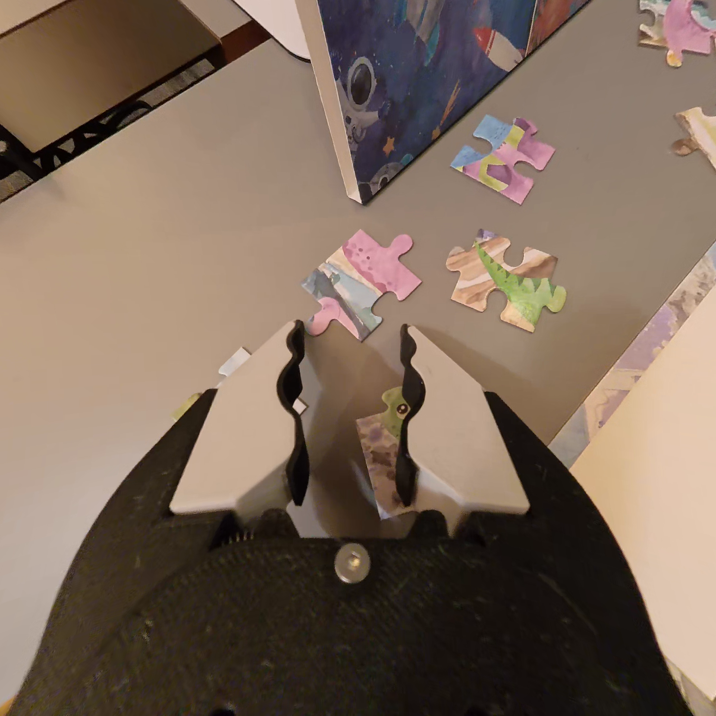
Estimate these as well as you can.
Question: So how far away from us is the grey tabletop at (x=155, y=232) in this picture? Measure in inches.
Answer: The camera is 6.5 in from the grey tabletop at (x=155, y=232).

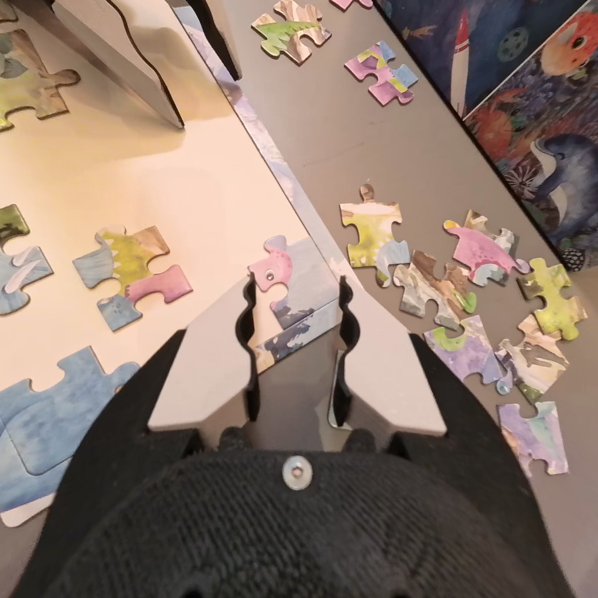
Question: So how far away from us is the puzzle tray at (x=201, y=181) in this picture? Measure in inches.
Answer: The camera is 6.4 in from the puzzle tray at (x=201, y=181).

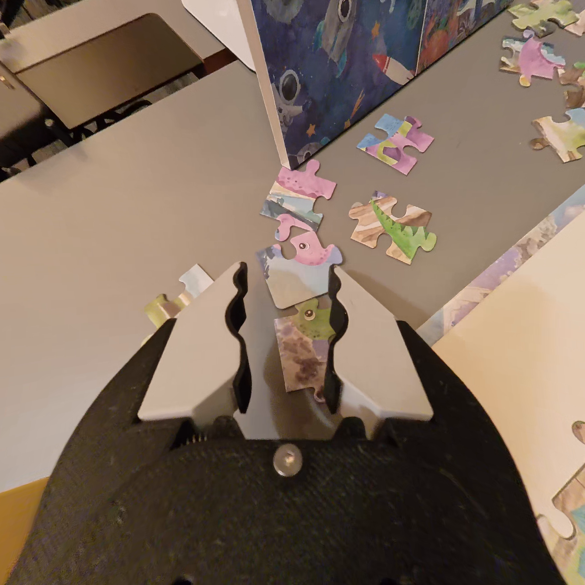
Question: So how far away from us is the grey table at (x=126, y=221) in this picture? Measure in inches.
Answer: The camera is 7.2 in from the grey table at (x=126, y=221).

